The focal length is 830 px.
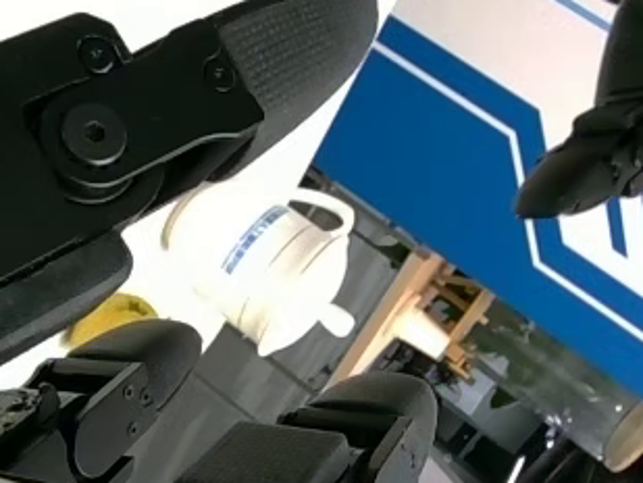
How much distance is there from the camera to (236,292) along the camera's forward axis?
0.514 meters

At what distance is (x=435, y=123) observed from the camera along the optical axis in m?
1.230

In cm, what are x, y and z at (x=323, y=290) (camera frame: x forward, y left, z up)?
(53.6, -0.1, -3.2)

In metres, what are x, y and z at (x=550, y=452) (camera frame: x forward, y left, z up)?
(5.661, -1.583, -1.464)

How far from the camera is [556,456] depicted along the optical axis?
222.66 inches

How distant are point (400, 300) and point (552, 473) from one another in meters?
4.703

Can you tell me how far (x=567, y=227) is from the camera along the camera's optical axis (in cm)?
119.8

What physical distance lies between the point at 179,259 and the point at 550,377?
4.075 feet

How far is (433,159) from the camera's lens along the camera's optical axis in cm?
124.4

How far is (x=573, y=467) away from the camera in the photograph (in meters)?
5.606

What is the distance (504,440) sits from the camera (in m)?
5.727

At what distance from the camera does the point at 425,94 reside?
122.3 centimetres

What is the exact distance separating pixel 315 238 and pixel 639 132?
0.799ft

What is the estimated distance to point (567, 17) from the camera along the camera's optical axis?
3.585 ft

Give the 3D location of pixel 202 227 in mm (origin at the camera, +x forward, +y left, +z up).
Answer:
(524, 76, 8)
